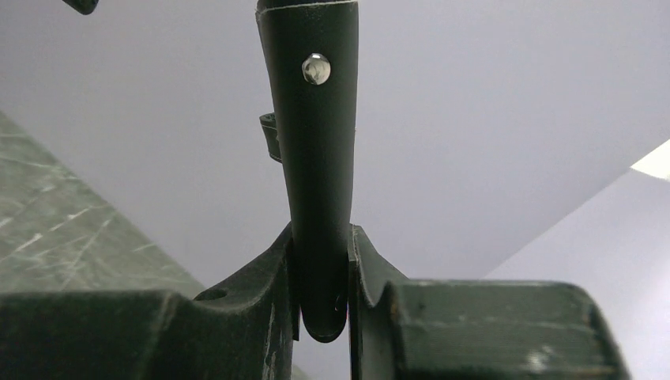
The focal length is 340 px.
Which has the lower depth value, the spot at (79, 136) or the spot at (570, 217)? Tell me briefly.
=> The spot at (79, 136), I think.
Which has the lower depth value, the spot at (326, 156) or the spot at (276, 244)? Tell me briefly.
=> The spot at (326, 156), I think.
Which has the lower depth value, the spot at (412, 47) or the spot at (622, 193)? Tell me briefly.
=> The spot at (412, 47), I think.
The spot at (506, 19) is how far from the camera? Tell me briefly.
=> Roughly 588 mm from the viewpoint.
Measure the straight-line distance from the spot at (412, 47) to the spot at (326, 156). Tell me briefly.
=> I'd say 563 mm.
